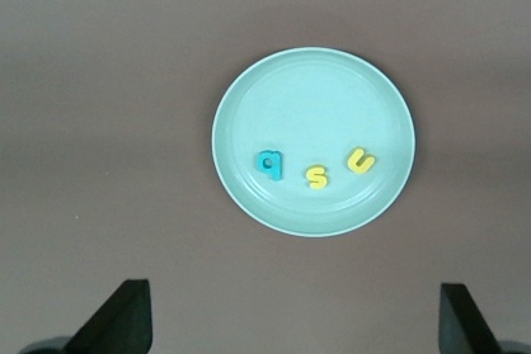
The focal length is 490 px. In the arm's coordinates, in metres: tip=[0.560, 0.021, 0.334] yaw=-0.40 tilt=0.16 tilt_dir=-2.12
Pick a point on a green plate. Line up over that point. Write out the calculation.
Green plate: pixel (302, 102)
Where the gripper would land: (325, 83)
Gap right in the image: about -0.022 m
Gap up in the image: about -0.019 m
Image right, in the arm's axes = (cos(yaw), sin(yaw)) = (cos(-0.40), sin(-0.40)) = (0.921, -0.389)
Image up, in the arm's axes = (-sin(yaw), cos(yaw)) = (0.389, 0.921)
Move = gap right * image right + gap up * image up = -0.022 * (0.921, -0.389) + (-0.019) * (0.389, 0.921) = (-0.028, -0.009) m
Goal = tip + move = (0.560, 0.021) + (-0.028, -0.009) = (0.532, 0.012) m
Length of the move = sqrt((-0.028)^2 + (-0.009)^2) = 0.029 m
Lined up to begin with (within 0.02 m)? 0.029 >= 0.02, so no
